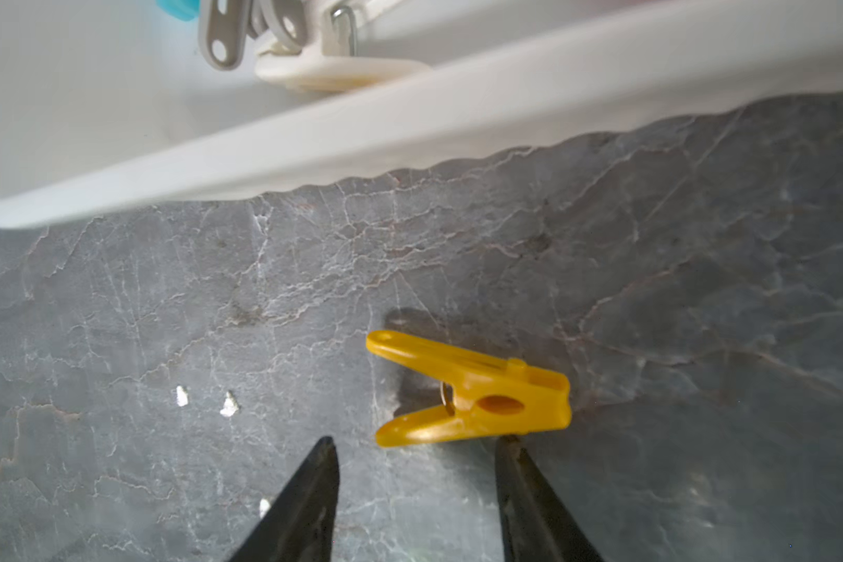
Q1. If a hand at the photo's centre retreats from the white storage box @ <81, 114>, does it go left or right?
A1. right

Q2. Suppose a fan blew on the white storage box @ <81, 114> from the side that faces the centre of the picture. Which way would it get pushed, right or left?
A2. left

